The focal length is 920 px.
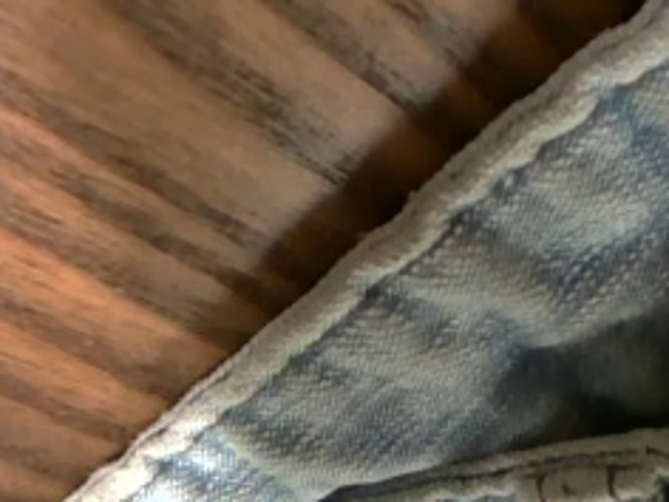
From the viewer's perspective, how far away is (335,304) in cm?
7.4

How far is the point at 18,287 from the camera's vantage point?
7.3 centimetres

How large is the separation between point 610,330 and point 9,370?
5.0cm

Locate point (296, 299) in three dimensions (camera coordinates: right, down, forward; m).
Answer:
(-0.003, 0.004, 0.077)

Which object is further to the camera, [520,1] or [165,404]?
[165,404]

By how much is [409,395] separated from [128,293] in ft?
0.08

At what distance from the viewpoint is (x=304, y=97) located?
6.3 centimetres

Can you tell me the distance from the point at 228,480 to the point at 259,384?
0.044 feet

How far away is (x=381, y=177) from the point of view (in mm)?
69

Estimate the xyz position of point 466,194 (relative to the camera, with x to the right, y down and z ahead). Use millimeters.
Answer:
(10, -4, 67)

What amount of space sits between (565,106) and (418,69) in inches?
0.41

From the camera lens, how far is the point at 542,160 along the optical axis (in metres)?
0.07

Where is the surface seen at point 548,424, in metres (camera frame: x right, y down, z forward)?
(0.021, 0.017, 0.086)

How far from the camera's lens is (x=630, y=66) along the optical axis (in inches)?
2.37

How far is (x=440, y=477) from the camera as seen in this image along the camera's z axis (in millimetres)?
89

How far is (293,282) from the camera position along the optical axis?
0.07 m

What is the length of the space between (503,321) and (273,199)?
21 mm

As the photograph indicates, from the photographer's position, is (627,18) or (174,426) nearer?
(627,18)

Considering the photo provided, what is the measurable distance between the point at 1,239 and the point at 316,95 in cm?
2.5

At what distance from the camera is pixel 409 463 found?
8.8cm

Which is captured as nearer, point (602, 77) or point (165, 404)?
point (602, 77)
